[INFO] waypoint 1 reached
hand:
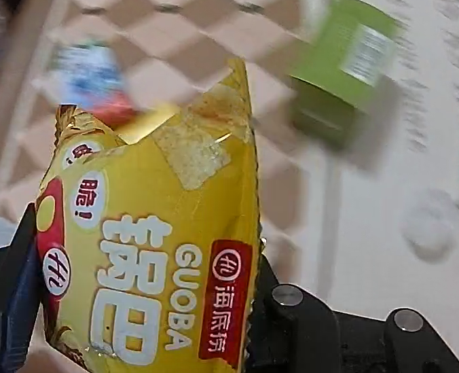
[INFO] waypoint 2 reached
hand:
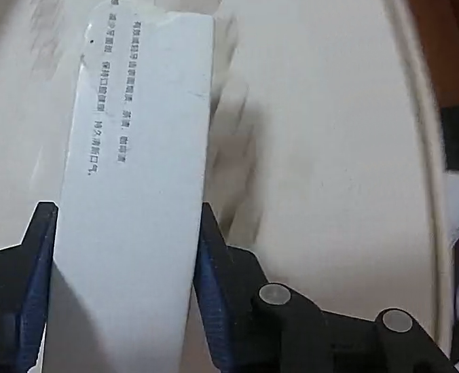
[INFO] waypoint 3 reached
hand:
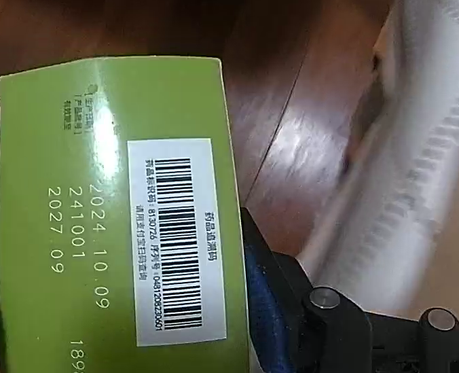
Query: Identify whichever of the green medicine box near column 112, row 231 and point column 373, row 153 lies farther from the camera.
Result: Point column 373, row 153
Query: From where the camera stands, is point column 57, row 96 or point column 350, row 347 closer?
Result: Point column 350, row 347
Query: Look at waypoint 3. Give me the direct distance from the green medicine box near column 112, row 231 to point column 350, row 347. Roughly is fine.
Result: 6 cm
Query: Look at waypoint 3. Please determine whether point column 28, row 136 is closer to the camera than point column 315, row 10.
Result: Yes
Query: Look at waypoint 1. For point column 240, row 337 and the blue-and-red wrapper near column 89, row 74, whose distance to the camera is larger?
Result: The blue-and-red wrapper near column 89, row 74
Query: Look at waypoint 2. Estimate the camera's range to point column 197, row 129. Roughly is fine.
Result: 9 cm
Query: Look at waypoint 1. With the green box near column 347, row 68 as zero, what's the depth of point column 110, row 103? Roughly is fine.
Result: 5 cm
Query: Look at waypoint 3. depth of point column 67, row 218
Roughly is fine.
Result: 9 cm
